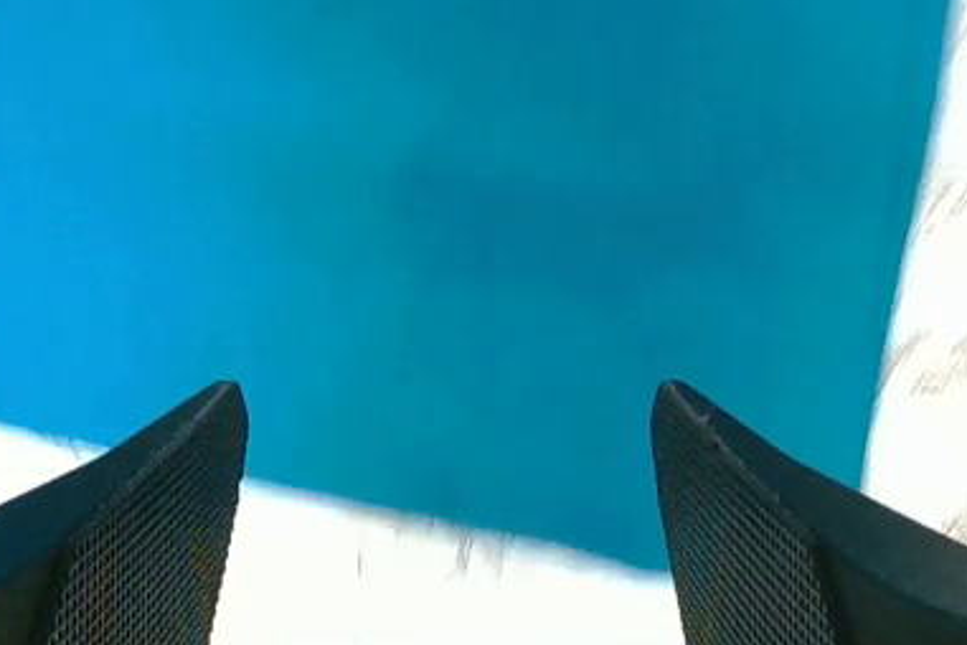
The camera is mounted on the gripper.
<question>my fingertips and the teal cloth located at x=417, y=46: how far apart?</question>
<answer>The gap is 3.4 inches.</answer>
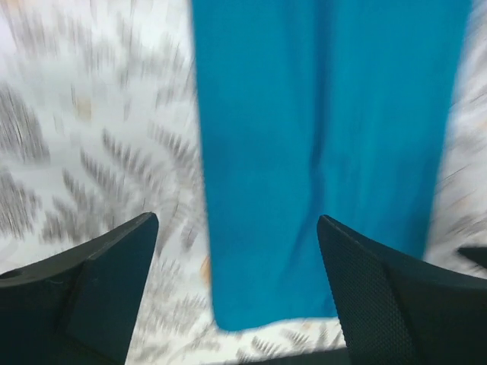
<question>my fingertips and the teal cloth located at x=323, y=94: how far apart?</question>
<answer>The gap is 4.6 inches.</answer>
